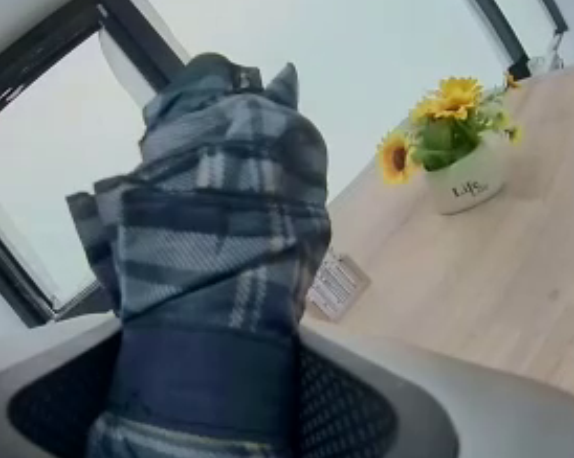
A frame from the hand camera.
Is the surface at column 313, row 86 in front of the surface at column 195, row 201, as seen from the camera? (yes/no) no
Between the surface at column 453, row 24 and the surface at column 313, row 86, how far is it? 972mm
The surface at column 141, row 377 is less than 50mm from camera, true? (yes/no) no
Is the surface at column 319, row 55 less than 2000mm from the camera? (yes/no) yes
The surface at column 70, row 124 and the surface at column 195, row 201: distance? 1103mm
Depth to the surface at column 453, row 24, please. 1426mm
